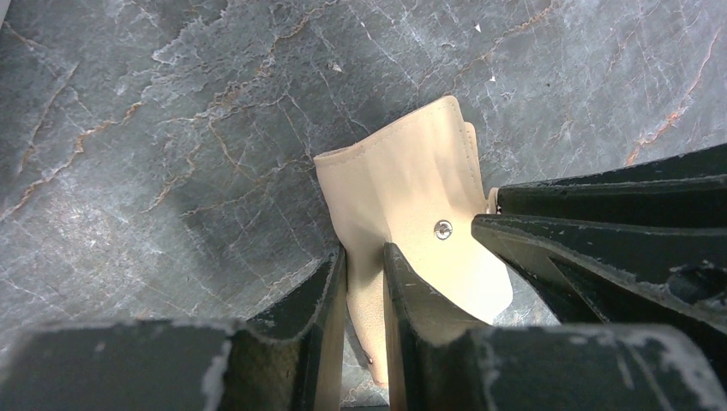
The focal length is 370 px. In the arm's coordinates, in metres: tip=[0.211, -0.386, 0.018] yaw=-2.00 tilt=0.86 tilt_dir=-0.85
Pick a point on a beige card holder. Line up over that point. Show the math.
Beige card holder: at (399, 180)
Spot straight below the gripper: (364, 252)
Error right in the image ≈ 0.012 m
Error up in the image ≈ 0.030 m
Image right, in the arm's axes = (cos(yaw), sin(yaw)) = (cos(-2.00), sin(-2.00)) = (-0.416, -0.909)
Image up, in the arm's axes = (-sin(yaw), cos(yaw)) = (0.909, -0.416)
Move = error right × image right + error up × image up = 0.012 × (-0.416, -0.909) + 0.030 × (0.909, -0.416) = (0.022, -0.023) m
New position = tip + move = (0.211, -0.386) + (0.022, -0.023) = (0.233, -0.409) m
Distance to move = √(0.022² + (-0.023)²) = 0.032 m
Lined up already (within 0.02 m)? 0.032 ≥ 0.02, so no
